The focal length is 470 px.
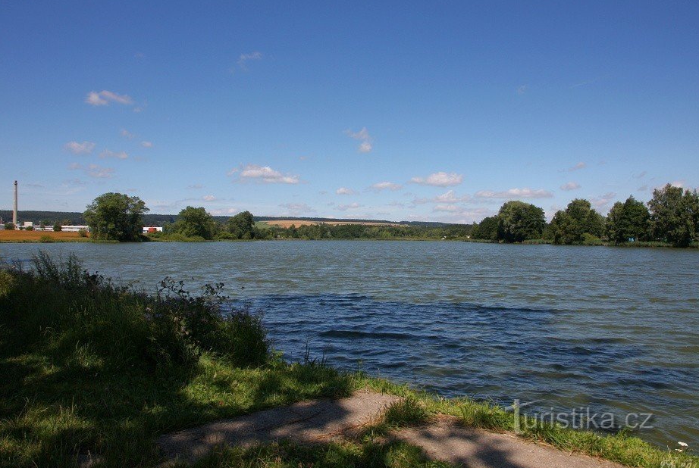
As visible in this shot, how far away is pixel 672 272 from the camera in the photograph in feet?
123

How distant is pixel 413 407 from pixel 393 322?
9.66m

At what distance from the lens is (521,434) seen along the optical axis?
4.77m

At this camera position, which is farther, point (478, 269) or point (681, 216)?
point (681, 216)

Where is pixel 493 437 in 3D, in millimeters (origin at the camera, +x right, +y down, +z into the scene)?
(1415, 2000, 4678)

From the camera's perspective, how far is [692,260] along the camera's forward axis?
169 feet

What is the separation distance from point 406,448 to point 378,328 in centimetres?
956

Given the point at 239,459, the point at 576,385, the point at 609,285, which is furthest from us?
the point at 609,285

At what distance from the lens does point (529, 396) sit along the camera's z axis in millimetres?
8188

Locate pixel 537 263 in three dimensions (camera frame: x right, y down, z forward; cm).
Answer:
(1834, 294, 4652)

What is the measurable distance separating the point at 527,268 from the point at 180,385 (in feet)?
126

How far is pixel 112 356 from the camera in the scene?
20.4 feet

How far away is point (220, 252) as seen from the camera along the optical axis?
65166mm

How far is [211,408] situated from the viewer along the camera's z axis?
506cm

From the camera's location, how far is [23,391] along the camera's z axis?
5.06 m

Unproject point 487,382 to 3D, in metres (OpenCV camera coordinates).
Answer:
(2.59, 2.78, 8.92)

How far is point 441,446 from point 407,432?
410 millimetres

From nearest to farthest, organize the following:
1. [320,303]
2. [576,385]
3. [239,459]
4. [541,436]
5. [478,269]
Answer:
[239,459]
[541,436]
[576,385]
[320,303]
[478,269]

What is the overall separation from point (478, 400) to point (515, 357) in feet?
11.2

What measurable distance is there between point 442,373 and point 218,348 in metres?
4.53

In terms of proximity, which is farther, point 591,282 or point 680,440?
point 591,282

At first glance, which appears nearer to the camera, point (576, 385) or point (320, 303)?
point (576, 385)

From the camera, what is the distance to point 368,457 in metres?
4.12
